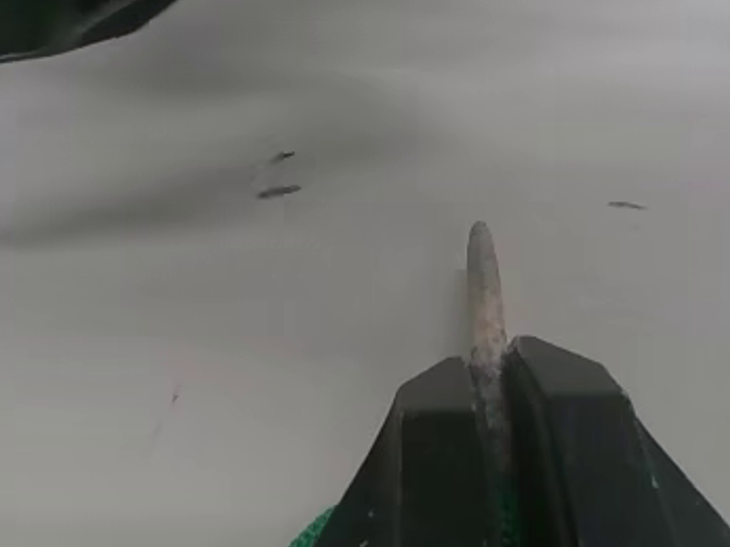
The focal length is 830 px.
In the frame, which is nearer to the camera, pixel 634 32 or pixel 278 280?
pixel 278 280

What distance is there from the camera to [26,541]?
110mm

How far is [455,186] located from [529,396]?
0.077 meters

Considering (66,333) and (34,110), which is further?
(34,110)

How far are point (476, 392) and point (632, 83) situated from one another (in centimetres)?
11.0

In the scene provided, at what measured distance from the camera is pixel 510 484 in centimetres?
8.2

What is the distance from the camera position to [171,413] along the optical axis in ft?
0.400

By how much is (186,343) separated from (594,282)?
6.6 cm

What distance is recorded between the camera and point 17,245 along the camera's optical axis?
5.89 inches

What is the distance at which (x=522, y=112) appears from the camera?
0.165 metres

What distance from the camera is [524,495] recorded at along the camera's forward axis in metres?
0.076

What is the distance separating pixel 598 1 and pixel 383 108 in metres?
0.065

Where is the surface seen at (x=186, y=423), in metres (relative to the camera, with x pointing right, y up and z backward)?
(-0.026, -0.022, -0.120)

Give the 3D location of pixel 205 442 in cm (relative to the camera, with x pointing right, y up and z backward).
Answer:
(-2.2, -2.4, -11.8)

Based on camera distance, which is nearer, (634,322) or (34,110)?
(634,322)

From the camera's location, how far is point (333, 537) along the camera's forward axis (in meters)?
0.068

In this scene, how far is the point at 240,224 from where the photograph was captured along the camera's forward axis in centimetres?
14.8

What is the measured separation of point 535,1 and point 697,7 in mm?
38

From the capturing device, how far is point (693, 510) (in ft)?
0.212

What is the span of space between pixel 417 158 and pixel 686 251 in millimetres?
52

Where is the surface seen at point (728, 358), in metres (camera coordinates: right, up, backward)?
(0.055, -0.013, -0.121)
